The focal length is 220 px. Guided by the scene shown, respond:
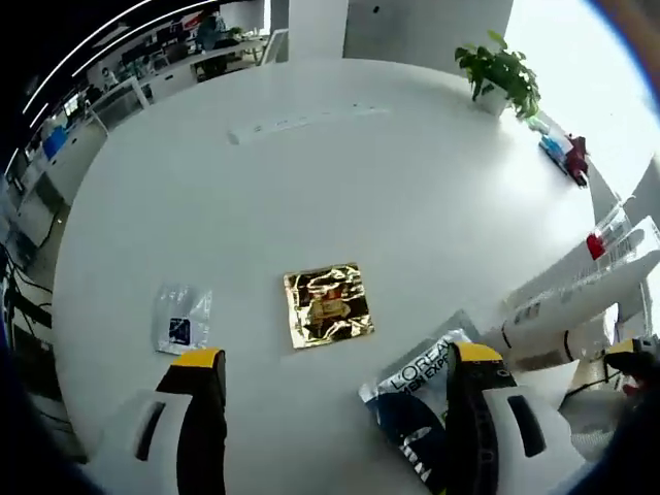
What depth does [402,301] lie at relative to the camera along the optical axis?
0.575 ft

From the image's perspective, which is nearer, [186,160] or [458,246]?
[458,246]

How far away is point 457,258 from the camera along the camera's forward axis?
202 mm

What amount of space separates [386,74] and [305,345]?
0.817 metres

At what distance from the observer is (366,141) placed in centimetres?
29.5

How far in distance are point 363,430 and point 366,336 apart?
0.078m

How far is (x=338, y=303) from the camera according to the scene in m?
0.170

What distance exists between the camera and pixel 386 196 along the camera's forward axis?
0.237 m

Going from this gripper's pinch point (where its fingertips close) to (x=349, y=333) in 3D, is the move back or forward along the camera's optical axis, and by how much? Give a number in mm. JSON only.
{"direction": "forward", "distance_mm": 34}

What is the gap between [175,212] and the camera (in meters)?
0.206

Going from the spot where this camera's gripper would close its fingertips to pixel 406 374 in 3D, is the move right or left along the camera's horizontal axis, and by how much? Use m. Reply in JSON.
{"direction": "right", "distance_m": 0.058}

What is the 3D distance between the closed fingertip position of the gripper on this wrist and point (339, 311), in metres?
0.043

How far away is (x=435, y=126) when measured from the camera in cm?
36.4

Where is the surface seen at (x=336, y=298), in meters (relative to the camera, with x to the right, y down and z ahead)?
(0.002, 0.041, 0.172)

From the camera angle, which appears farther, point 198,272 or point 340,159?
point 340,159

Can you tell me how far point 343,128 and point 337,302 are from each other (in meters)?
0.273

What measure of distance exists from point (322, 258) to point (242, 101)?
42.3 cm

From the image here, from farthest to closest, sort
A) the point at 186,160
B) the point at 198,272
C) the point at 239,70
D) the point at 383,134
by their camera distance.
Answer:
the point at 239,70
the point at 383,134
the point at 186,160
the point at 198,272

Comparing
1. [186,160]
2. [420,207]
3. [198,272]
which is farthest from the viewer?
[186,160]

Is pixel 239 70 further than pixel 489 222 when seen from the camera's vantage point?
Yes

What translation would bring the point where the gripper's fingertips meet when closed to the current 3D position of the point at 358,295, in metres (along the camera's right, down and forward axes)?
(0.022, -0.011, 0.051)

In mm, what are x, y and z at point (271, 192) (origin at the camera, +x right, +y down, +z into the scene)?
(-69, -61, 228)

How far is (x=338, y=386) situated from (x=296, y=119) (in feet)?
1.233

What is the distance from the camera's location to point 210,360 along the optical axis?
0.251 ft

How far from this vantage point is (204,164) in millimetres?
251

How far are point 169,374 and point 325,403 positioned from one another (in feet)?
0.366

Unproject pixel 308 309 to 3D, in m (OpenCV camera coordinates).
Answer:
(-0.020, 0.049, 0.166)
